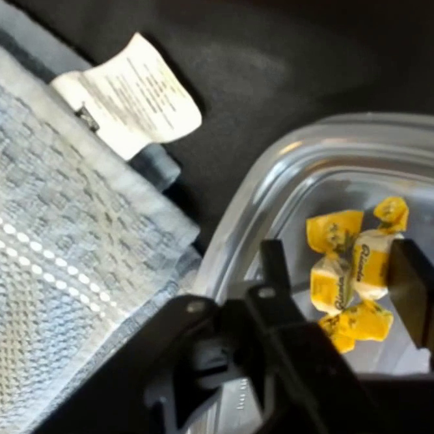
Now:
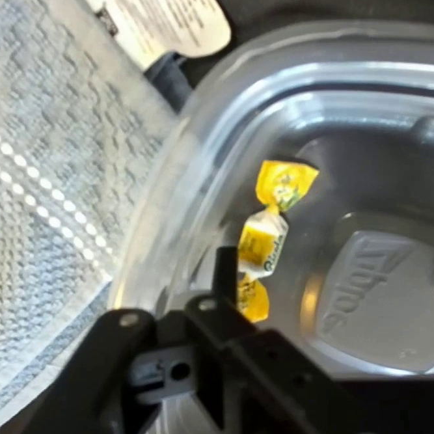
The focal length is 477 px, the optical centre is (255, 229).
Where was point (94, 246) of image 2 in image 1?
[99, 301]
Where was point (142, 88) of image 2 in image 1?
[128, 176]
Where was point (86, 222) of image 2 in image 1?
[89, 282]
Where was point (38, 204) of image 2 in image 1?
[44, 272]
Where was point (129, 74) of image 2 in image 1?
[114, 164]
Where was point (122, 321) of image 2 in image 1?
on the gripper
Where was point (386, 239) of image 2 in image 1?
hidden
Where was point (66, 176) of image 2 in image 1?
[66, 246]
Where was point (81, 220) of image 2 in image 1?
[85, 280]
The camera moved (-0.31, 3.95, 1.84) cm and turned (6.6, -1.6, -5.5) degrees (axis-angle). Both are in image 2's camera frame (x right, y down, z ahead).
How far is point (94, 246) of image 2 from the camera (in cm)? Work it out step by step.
Same point in image 1: (99, 301)
Lens distortion: small
With the camera's turn undone = (99, 301) rotated by (-6.6, 1.6, 5.5) degrees = (101, 342)
Shift in y = 342 − 246 = 96 px
Pixels from centre = 342 − 229 = 113 px
Depth = (focal length × move down − pixels from centre × move ahead) ÷ shift = (477 × 3.95 − 113 × 1.84) ÷ 96 = (1884.15 − 207.92) ÷ 96 = 1676.23 ÷ 96 = 17.5 cm
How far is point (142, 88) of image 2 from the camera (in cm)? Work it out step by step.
Same point in image 1: (128, 176)
Lens distortion: small
With the camera's turn undone = (128, 176) rotated by (-6.6, 1.6, 5.5) degrees = (146, 220)
Shift in y = 220 − 88 = 132 px
Pixels from centre = 220 − 229 = -9 px
Depth = (focal length × move down − pixels from centre × move ahead) ÷ shift = (477 × 3.95 − (-9) × 1.84) ÷ 132 = (1884.15 − (-16.56)) ÷ 132 = 1900.71 ÷ 132 = 14.4 cm
